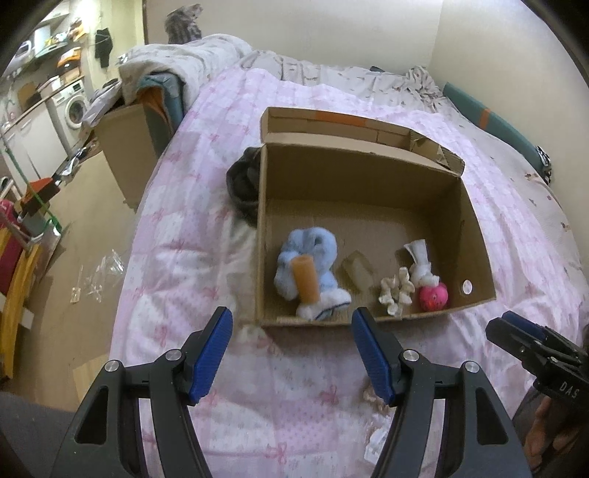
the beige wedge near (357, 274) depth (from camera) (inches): 10.7
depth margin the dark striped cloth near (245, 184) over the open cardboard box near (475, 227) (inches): 3.7
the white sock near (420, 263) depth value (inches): 11.0
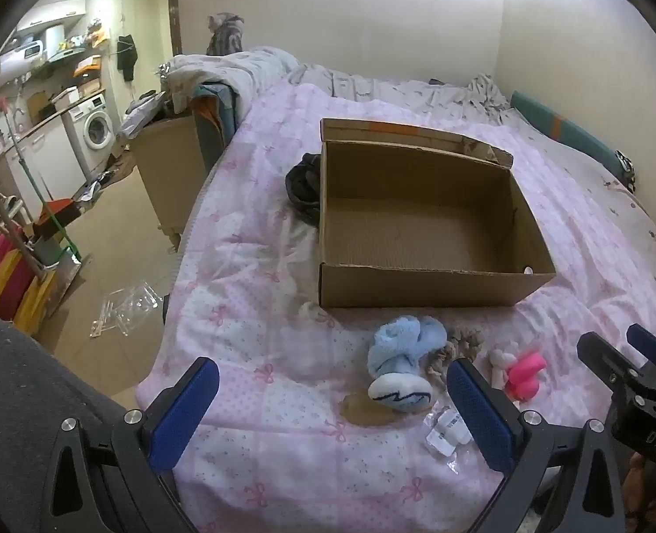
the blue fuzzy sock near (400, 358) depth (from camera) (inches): 8.3
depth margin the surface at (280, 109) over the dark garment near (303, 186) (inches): 9.0
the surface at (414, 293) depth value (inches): 10.7
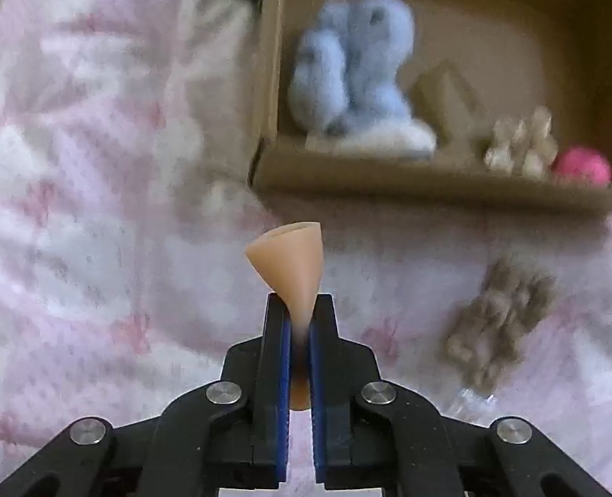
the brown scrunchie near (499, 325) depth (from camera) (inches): 9.0
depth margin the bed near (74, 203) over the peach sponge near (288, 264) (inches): 3.6
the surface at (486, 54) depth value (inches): 11.0
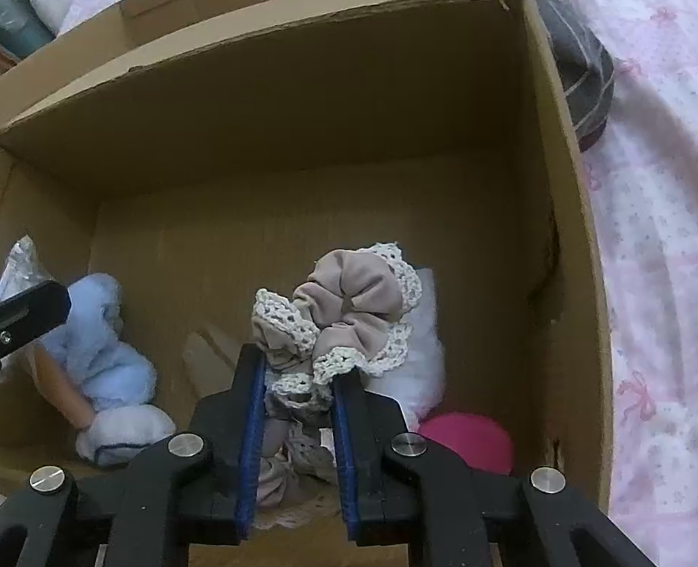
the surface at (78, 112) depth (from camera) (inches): 7.1
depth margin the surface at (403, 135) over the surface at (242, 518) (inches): 5.5
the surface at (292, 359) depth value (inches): 4.7
